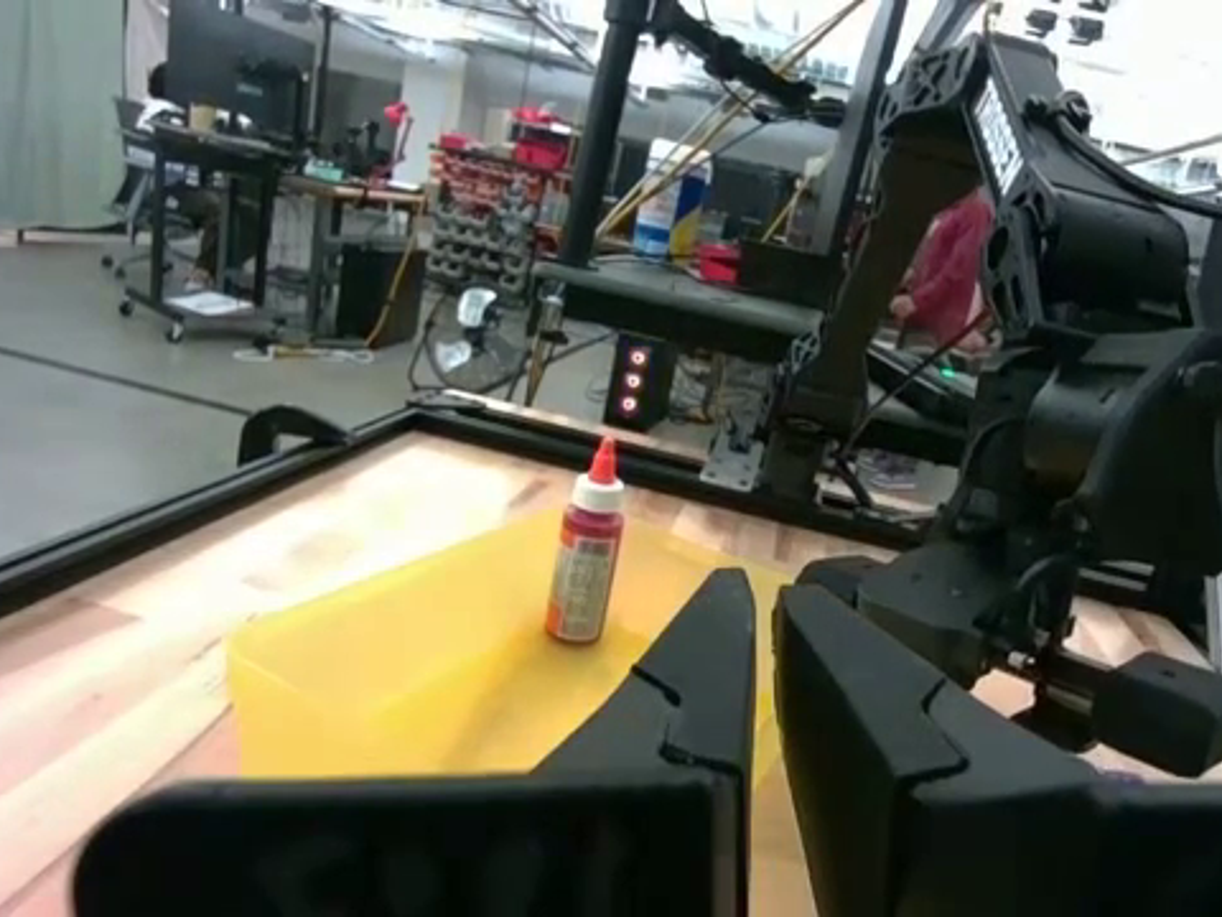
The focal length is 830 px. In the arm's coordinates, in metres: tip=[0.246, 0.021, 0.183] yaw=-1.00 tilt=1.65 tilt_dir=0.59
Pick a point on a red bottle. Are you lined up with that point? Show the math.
Red bottle: pixel (591, 531)
Going straight down, the gripper lands: below the image
Offset right in the image ≈ -0.046 m
Offset up in the image ≈ 0.340 m
Image right, in the arm's axes = (cos(yaw), sin(yaw)) = (cos(-1.00), sin(-1.00)) = (0.540, -0.841)
Image up, in the arm's axes = (-sin(yaw), cos(yaw)) = (0.841, 0.540)
Move = offset right × image right + offset up × image up = -0.046 × (0.540, -0.841) + 0.340 × (0.841, 0.540) = (0.261, 0.222) m
Target = tip + move = (0.246, 0.021) + (0.261, 0.222) = (0.507, 0.243) m
Length of the move = √(0.261² + 0.222²) = 0.343 m
Lined up (within 0.02 m)? 0.343 ≥ 0.02, so no
